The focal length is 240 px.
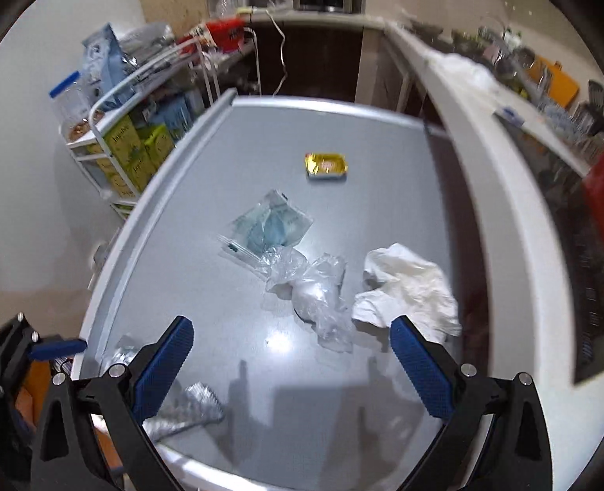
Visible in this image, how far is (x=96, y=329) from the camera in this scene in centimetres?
17.5

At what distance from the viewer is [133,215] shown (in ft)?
0.780

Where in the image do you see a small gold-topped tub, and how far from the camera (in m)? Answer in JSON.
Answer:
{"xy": [326, 166], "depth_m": 0.274}

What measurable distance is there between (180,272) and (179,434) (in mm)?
161

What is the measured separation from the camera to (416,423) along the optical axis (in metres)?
0.150

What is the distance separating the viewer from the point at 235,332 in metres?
0.195

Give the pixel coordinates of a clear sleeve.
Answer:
(272, 227)

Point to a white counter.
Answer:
[512,194]

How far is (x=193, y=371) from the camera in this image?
0.175 metres

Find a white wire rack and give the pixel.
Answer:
[124, 175]

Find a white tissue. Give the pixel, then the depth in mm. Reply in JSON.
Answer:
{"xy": [407, 292], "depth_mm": 184}

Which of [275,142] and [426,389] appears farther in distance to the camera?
[275,142]

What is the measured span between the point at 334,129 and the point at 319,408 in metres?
0.358

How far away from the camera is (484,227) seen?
0.151 m

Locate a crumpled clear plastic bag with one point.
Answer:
(317, 292)

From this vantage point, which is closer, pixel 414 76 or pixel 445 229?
pixel 445 229

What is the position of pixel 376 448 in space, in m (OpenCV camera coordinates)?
(0.065, 0.169, 0.141)

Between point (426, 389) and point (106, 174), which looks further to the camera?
point (106, 174)

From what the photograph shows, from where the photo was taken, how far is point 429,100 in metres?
0.310

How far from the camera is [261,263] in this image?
0.221 meters

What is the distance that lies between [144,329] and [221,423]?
11.8 cm

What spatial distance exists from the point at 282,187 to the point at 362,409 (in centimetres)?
24.4

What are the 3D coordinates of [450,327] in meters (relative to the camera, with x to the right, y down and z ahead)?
(0.125, 0.067, 0.166)
